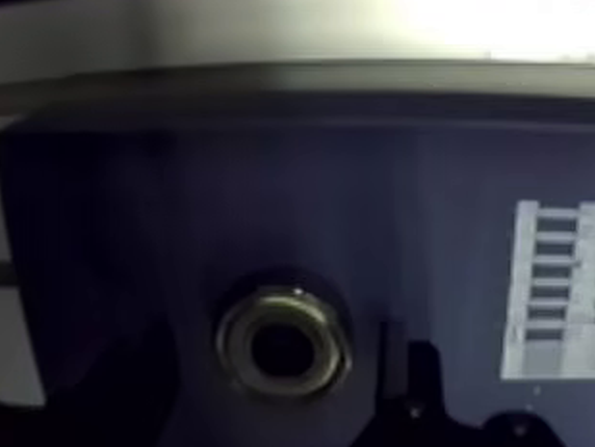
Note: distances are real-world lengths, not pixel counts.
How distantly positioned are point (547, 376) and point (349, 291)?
0.189 feet

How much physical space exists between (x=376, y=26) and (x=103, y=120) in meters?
0.064

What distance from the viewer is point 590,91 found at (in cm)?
16.3

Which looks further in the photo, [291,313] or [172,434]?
[172,434]

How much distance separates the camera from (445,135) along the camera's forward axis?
16.5cm

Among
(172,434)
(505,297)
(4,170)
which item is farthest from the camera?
(172,434)

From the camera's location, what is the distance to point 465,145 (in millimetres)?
165

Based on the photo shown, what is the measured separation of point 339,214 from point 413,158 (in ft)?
0.072

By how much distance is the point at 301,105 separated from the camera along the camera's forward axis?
6.05 inches

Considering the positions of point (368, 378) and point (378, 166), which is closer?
point (378, 166)

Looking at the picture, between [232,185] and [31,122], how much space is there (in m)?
0.050

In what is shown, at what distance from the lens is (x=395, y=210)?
6.80 inches

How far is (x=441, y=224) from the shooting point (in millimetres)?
172

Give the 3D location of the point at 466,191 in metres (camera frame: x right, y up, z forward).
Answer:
(0.039, 0.008, 0.169)

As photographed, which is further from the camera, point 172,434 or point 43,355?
point 172,434

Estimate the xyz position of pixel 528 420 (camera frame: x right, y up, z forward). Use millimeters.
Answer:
(39, -34, 118)

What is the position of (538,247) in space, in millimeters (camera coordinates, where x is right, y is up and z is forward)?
(58, -6, 171)

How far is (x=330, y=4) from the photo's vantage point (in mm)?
164

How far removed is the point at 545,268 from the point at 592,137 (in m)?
0.035

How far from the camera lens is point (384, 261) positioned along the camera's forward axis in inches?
6.99

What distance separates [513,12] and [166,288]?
0.355ft

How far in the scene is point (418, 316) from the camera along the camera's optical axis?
0.182 metres

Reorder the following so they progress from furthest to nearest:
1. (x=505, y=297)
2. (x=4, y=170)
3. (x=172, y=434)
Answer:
1. (x=172, y=434)
2. (x=505, y=297)
3. (x=4, y=170)
